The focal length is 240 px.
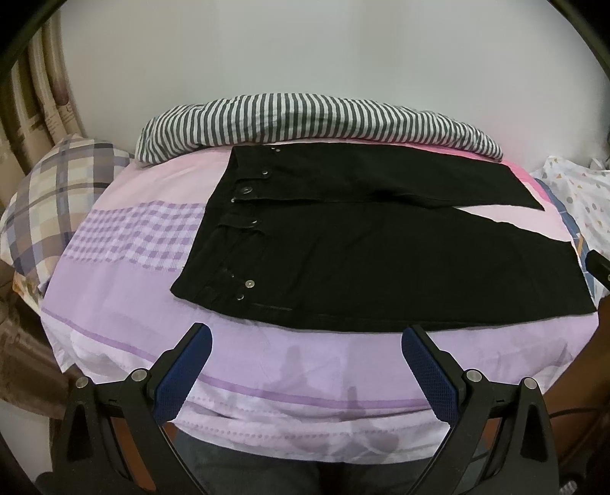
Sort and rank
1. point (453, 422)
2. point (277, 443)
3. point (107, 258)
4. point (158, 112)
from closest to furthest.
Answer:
point (453, 422) < point (277, 443) < point (107, 258) < point (158, 112)

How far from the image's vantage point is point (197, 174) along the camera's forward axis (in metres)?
0.423

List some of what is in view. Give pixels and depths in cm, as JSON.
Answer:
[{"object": "waistband", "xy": [225, 229], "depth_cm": 30.7}, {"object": "bed", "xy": [126, 305], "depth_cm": 24.6}, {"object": "black pants", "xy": [381, 255], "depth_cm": 28.2}]

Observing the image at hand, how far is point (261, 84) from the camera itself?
20.05 inches

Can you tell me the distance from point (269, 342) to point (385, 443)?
15.3cm

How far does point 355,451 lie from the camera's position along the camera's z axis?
0.502 ft

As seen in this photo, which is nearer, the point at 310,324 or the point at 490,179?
the point at 310,324

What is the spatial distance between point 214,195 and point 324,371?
31.3cm

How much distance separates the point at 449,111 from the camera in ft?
1.687

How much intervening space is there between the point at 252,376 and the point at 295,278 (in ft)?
0.379

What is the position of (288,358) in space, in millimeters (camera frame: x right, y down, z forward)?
(-17, 98, 213)

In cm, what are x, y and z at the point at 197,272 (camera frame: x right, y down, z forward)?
(-13.1, 1.9, 26.3)

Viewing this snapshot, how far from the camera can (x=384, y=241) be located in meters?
0.296

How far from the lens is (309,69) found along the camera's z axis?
47.6cm

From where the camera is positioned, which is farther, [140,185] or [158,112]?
[158,112]

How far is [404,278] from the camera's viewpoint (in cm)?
26.1

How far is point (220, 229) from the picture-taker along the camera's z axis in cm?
30.5

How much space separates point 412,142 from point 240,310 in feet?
1.768
